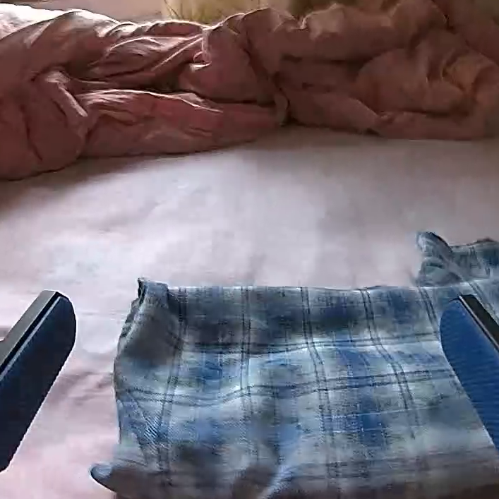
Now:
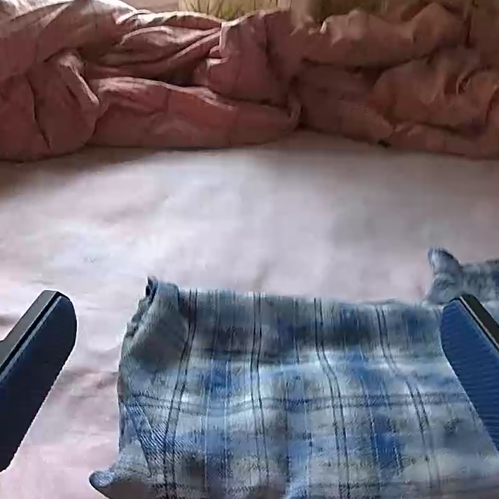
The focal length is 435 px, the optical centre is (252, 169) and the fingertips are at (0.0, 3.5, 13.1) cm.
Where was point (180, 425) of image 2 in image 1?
[173, 416]
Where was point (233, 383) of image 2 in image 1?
[224, 374]
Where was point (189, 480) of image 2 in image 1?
[182, 467]
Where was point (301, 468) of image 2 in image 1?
[290, 450]
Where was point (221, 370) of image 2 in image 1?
[213, 362]
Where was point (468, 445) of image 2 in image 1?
[453, 420]
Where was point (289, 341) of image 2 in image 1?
[278, 331]
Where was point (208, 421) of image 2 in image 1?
[200, 410]
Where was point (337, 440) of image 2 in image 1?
[323, 422]
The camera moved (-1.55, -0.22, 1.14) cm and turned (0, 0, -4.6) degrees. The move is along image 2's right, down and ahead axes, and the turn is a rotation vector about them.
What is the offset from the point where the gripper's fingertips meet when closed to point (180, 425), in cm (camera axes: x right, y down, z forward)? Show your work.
Match in image 1: (173, 416)
Lens distortion: too large to triangulate
Estimated depth ≈ 18.2 cm
Right of the camera ≈ -3.5 cm
Down from the camera ≈ 12.4 cm
Offset = (right, down, depth) − fingertips = (-3.5, 12.4, 18.2) − (0.0, 3.5, 13.1) = (-3.5, 8.9, 5.1) cm
Would closing now pinch that exact spot? no
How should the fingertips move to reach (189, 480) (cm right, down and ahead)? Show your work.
Match in image 1: (182, 467)
Lens distortion: too large to triangulate
Estimated depth ≈ 15.3 cm
Right of the camera ≈ -2.8 cm
Down from the camera ≈ 13.6 cm
Offset = (right, down, depth) − fingertips = (-2.8, 13.6, 15.3) − (0.0, 3.5, 13.1) = (-2.8, 10.1, 2.2) cm
Would closing now pinch that exact spot? no
